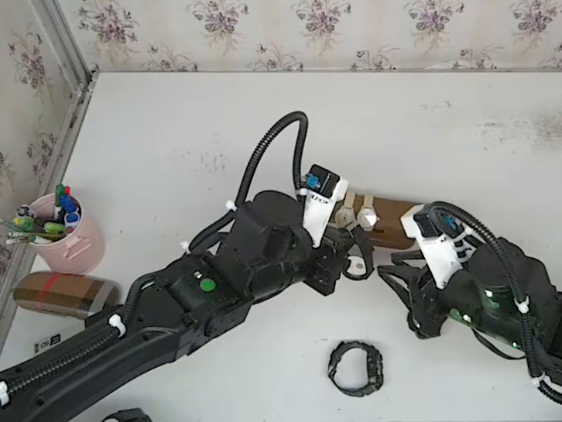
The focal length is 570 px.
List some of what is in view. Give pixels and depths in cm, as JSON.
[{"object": "brown plaid case", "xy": [56, 294], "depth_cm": 87.1}, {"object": "black round bracelet watch", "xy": [375, 361], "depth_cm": 79.8}, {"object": "pink pen cup", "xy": [68, 241], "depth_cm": 84.7}]
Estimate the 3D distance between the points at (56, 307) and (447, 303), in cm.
58.7
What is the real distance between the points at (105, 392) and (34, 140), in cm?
73.0
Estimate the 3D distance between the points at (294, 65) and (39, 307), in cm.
66.8
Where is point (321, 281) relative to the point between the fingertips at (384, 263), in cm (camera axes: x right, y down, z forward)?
-7.9, 0.8, -5.4
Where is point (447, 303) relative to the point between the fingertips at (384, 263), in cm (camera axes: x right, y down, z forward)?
6.2, 2.3, -9.4
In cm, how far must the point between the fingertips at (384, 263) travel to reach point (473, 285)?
13.5
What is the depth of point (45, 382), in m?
0.444
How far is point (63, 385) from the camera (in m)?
0.449
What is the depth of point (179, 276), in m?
0.563
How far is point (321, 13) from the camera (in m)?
1.157
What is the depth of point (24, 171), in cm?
103.7
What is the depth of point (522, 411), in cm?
80.8
